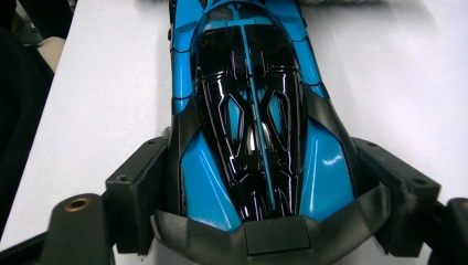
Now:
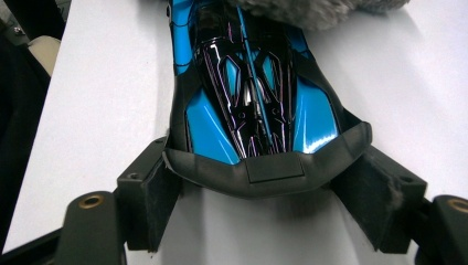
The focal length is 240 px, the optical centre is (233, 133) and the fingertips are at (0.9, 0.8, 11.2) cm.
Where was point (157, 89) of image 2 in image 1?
[156, 103]
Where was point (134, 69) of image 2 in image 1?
[134, 79]
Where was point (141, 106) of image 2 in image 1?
[139, 120]
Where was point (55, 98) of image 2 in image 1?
[55, 105]
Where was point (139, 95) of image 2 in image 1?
[138, 108]
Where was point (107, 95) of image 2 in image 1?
[106, 106]
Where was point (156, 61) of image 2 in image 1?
[157, 71]
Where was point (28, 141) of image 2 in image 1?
[29, 143]
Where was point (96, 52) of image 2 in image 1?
[98, 60]
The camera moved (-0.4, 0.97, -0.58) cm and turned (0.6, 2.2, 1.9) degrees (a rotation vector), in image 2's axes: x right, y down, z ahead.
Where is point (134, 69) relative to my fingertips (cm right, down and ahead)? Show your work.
Match in image 1: (134, 79)
Lens distortion: small
Without the rotation = (134, 79) rotated by (-0.6, -2.2, -1.9) degrees = (122, 84)
Parallax in y = 84 - 69 = 15 px
Pixels from centre = 84 - 133 = -49 px
Depth = (focal length × move down - pixels from centre × move ahead) / parallax = (240 × 0.97 - (-49) × (-0.58)) / 15 = (232.8 - 28.42) / 15 = 204.38 / 15 = 13.6 cm
Right of the camera = (x - centre x) × depth / focal length = (134 - 233) × 13.6 / 240 = -5.6 cm
Down from the camera = (y - centre y) × depth / focal length = (69 - 133) × 13.6 / 240 = -3.6 cm
From the fingertips = (right, down, depth) - fingertips = (-5.6, -3.6, 13.6) - (0.9, 0.8, 11.2) = (-6.5, -4.4, 2.4) cm
Between the fingers? no
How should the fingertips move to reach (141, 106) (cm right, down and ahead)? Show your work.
Match in image 1: (139, 120)
Lens distortion: small
Without the rotation = (139, 120) rotated by (-0.6, -2.2, -1.9) degrees = (128, 126)
Parallax in y = 126 - 106 = 20 px
Pixels from centre = 126 - 133 = -7 px
Depth = (focal length × move down - pixels from centre × move ahead) / parallax = (240 × 0.97 - (-7) × (-0.58)) / 20 = (232.8 - 4.06) / 20 = 228.74 / 20 = 11.4 cm
Right of the camera = (x - centre x) × depth / focal length = (141 - 233) × 11.4 / 240 = -4.4 cm
Down from the camera = (y - centre y) × depth / focal length = (106 - 133) × 11.4 / 240 = -1.3 cm
From the fingertips = (right, down, depth) - fingertips = (-4.4, -1.3, 11.4) - (0.9, 0.8, 11.2) = (-5.3, -2.1, 0.2) cm
Between the fingers? no
